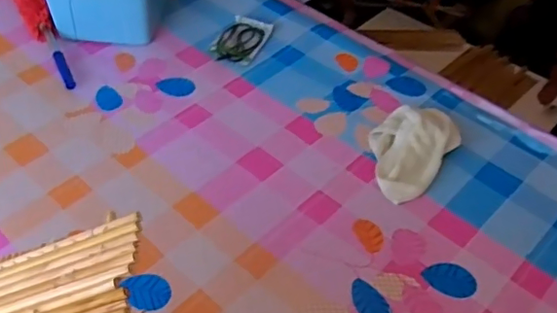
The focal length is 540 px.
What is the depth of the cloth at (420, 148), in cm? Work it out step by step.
Edge pixels: (378, 187), (449, 117)
Real span ≈ 20.5 cm
Span in pixels = √((449 − 378)² + (187 − 117)²) = 100 px
Distance = focal length × real span / span in pixels = 540 × 20.5 / 100 = 110.7 cm
